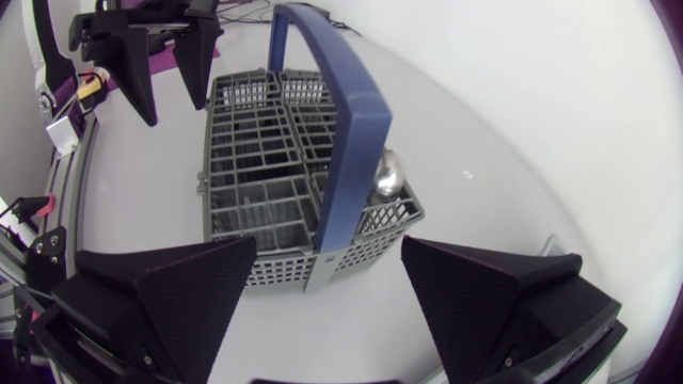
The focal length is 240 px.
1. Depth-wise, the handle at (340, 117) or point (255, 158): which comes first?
The handle at (340, 117) sits closer.
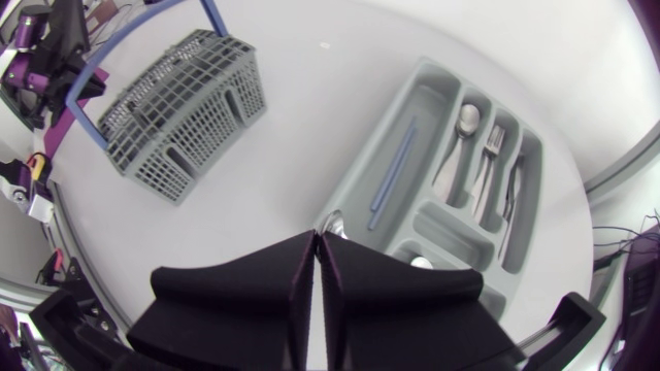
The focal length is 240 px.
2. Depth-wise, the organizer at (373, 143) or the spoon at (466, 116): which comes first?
The organizer sits closer.
